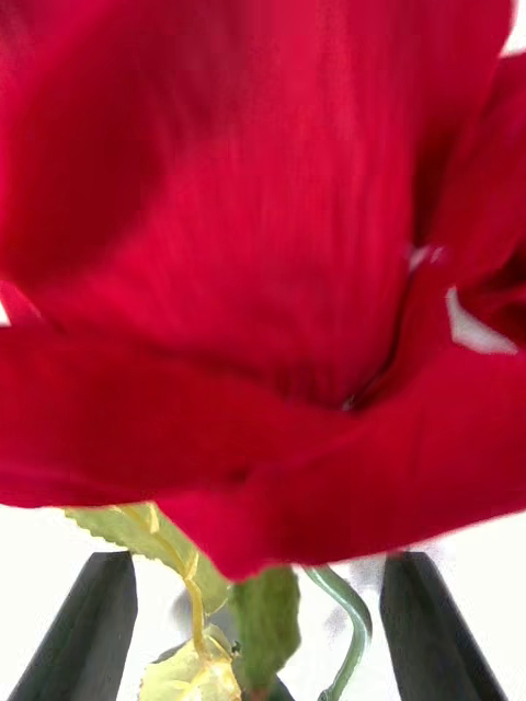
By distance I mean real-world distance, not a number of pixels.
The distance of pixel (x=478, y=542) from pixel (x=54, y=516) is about 106 mm.
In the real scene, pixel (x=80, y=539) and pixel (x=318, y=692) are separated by 74 mm, point to point.
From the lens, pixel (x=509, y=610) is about 103 mm away.
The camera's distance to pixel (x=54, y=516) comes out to 111 mm.
